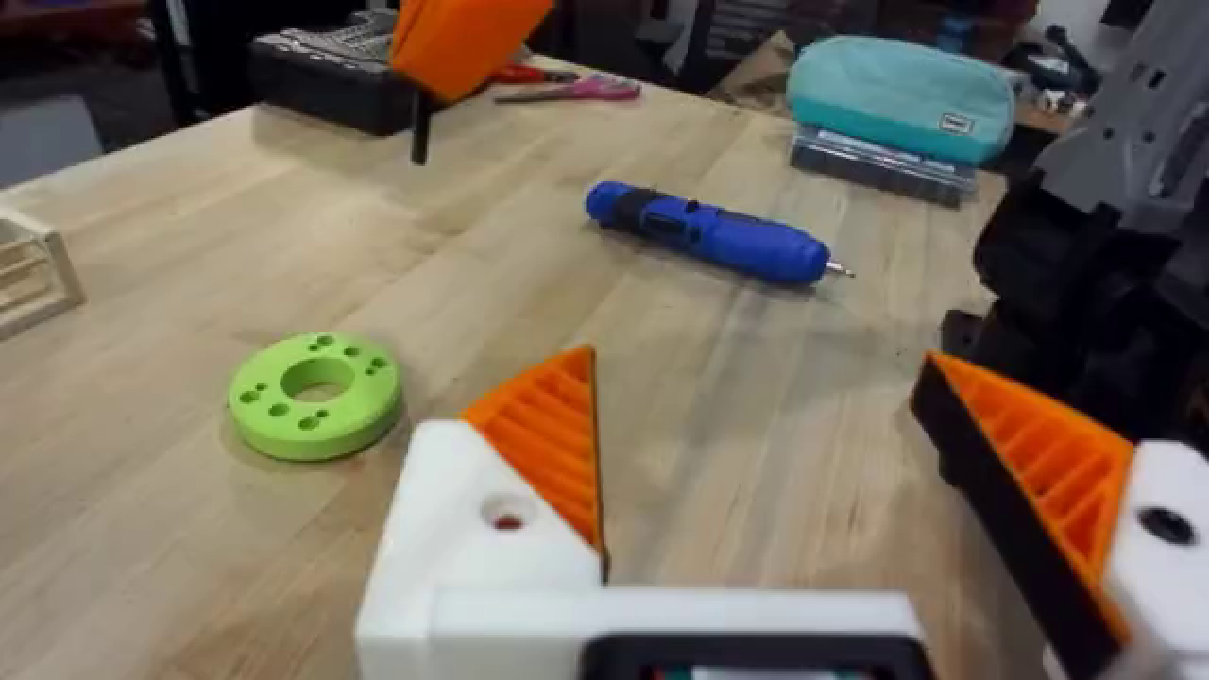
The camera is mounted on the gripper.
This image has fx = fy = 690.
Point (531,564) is 20.1 centimetres above the table.
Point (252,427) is 1.9 centimetres above the table.
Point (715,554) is 0.0 centimetres above the table.
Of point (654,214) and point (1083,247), point (654,214) is lower.
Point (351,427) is 1.9 centimetres above the table.
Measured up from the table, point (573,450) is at 19.2 centimetres.
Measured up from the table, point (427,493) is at 19.8 centimetres.
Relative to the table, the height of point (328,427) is 2.0 centimetres.
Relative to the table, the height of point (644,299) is 0.0 centimetres.
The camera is 28.3 centimetres above the table.
